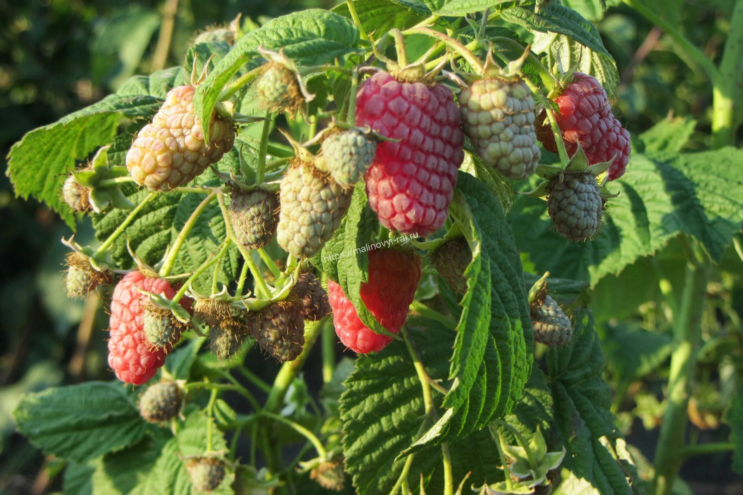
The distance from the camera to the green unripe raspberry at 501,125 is 23.7 cm.
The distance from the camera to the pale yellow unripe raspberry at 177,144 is 25.7 cm.
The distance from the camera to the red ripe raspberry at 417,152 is 23.9 cm.
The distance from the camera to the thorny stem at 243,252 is 28.4 cm.
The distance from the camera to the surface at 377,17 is 30.0 cm.
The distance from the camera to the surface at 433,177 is 24.0 cm.
